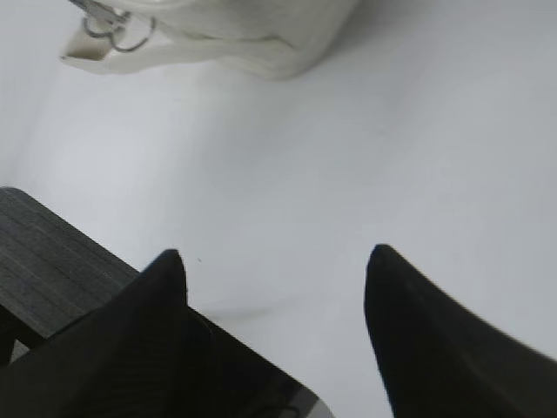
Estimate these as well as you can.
what depth is the point at <374, 204> at
(in centimeters) 26.3
how far away is the point at <344, 131> from the camera in this shot
(in centimeters) 26.9
Work out how far the point at <374, 204> is from the point at <381, 106>. (in centimeters) 6.0
What is the distance between the camera and the point at <516, 59>, in centimeters? 23.8
